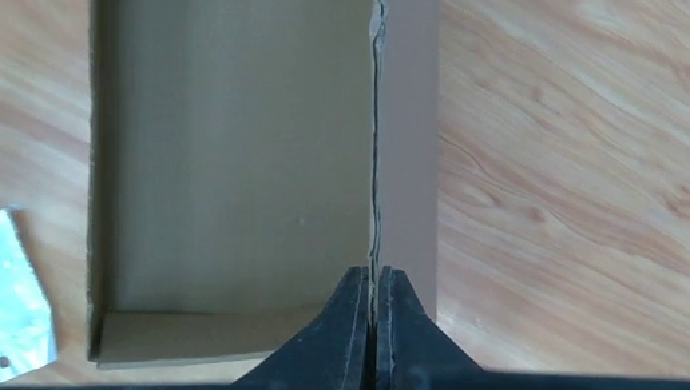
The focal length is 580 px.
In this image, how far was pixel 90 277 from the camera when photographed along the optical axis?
38.8cm

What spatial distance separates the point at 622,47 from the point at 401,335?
36.9 centimetres

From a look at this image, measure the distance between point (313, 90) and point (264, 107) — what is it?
0.036m

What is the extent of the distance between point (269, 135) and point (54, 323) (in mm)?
194

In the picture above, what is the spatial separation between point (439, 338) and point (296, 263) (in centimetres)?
31.1

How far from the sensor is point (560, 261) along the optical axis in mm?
391

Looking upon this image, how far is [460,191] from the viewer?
391 mm

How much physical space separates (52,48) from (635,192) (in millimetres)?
410

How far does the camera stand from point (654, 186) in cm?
38.9

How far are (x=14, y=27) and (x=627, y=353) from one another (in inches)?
18.73

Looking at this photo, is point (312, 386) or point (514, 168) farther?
point (514, 168)

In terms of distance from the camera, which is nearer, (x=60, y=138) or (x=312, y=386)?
(x=312, y=386)

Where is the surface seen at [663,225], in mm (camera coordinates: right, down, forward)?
(224, 21, 389)

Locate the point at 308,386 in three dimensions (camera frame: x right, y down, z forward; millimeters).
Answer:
(-5, 25, 74)

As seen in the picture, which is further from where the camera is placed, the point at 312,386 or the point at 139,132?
the point at 139,132

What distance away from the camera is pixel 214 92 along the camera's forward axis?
0.399 m

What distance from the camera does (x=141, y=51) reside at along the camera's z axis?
0.397 metres

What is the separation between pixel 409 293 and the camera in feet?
0.391

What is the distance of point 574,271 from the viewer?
1.281 ft

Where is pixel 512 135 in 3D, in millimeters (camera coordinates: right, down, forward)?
(116, -41, 390)

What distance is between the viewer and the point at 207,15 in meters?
0.398
